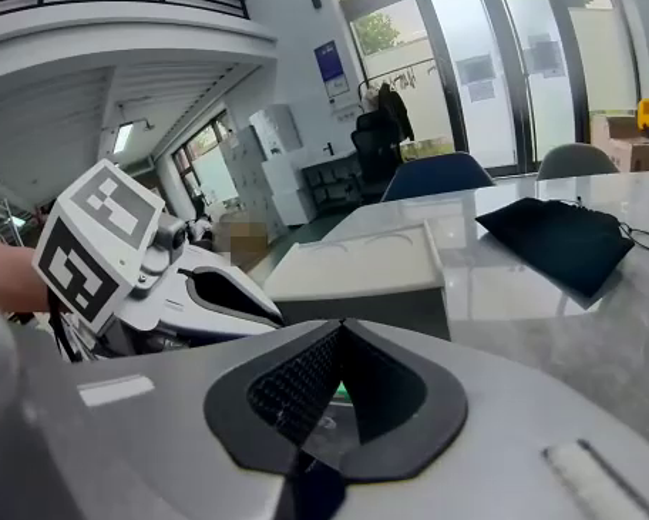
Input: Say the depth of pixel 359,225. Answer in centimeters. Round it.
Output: 59 centimeters.
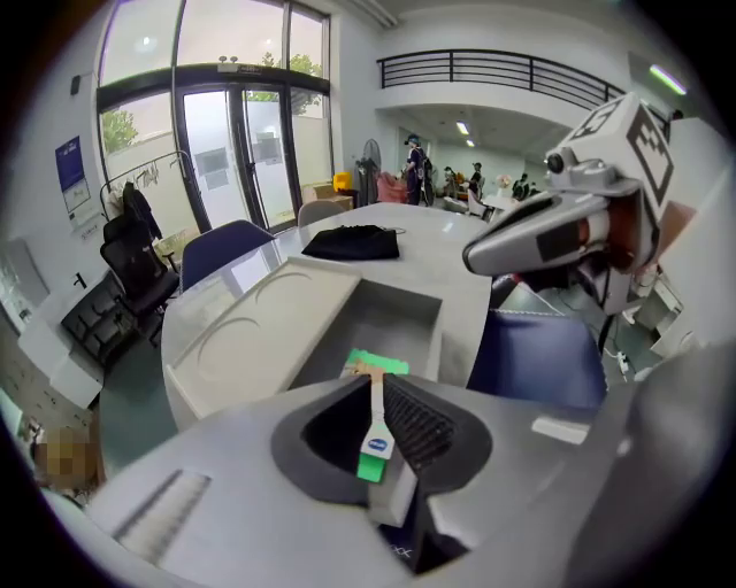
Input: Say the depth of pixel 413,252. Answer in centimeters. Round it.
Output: 45 centimeters.
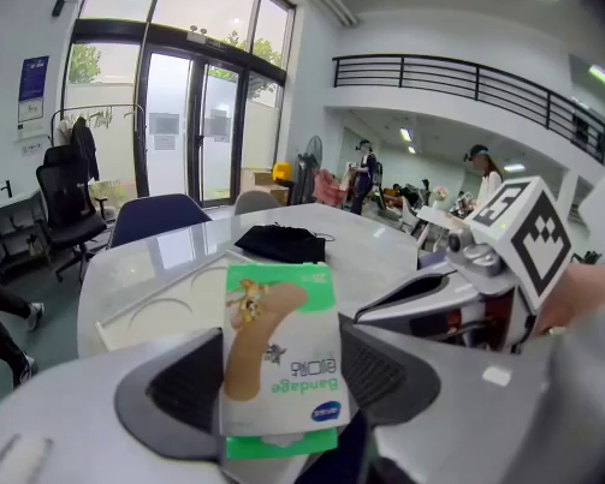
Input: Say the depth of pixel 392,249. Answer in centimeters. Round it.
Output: 66 centimeters.
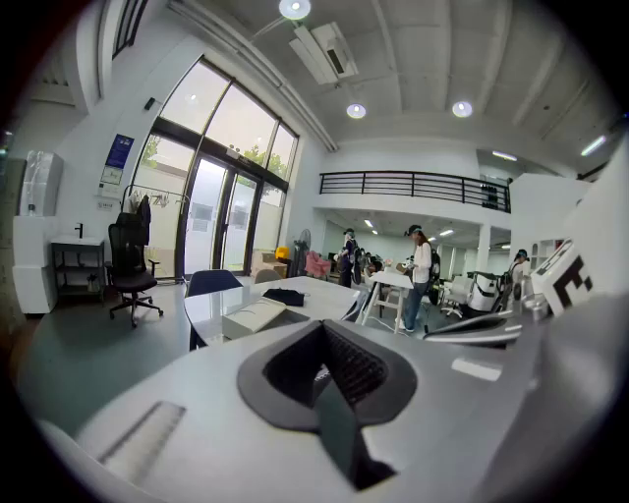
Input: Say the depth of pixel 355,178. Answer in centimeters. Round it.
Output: 403 centimeters.
